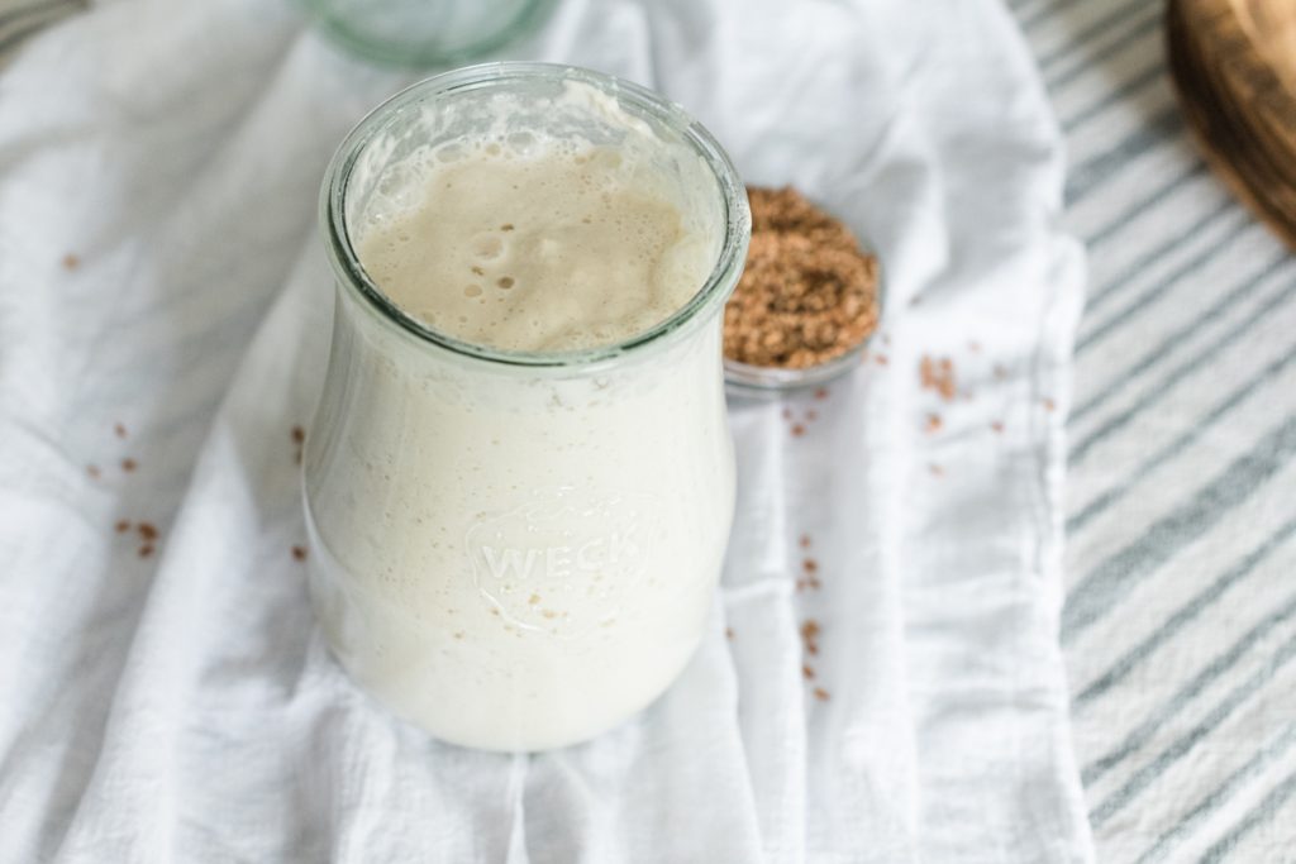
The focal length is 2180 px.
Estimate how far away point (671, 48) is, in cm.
79.2
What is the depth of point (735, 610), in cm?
65.1
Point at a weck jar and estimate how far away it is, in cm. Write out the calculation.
Location: (522, 452)
Opposite edges: (505, 748), (537, 63)
Apparent size = √((537 − 505)² + (748 − 63)²) = 686 px
Physical size ≈ 17.5 cm
Depth = focal length × physical size / apparent size = 2180 × 17.5 / 686 = 55.6 cm
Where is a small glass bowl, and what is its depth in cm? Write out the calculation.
Location: (801, 377)
Opposite edges: (734, 395), (885, 310)
Apparent size = √((885 − 734)² + (395 − 310)²) = 173 px
Physical size ≈ 5.5 cm
Depth = focal length × physical size / apparent size = 2180 × 5.5 / 173 = 69.3 cm
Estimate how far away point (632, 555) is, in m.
0.558
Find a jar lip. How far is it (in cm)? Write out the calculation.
Location: (515, 72)
Opposite edges: (320, 201), (748, 220)
Apparent size = √((748 − 320)² + (220 − 201)²) = 428 px
Physical size ≈ 10.6 cm
Depth = focal length × physical size / apparent size = 2180 × 10.6 / 428 = 54.0 cm
